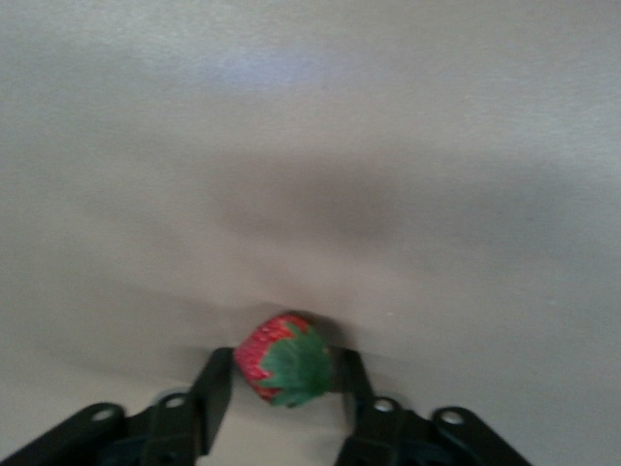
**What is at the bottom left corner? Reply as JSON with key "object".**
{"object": "black gripper finger"}

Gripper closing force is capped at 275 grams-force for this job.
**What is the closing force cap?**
275 grams-force

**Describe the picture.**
A black two-fingered gripper has a red strawberry with a green leafy top between its fingertips, above a plain pale surface.

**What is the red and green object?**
A strawberry

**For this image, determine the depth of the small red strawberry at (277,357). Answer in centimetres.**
12.7

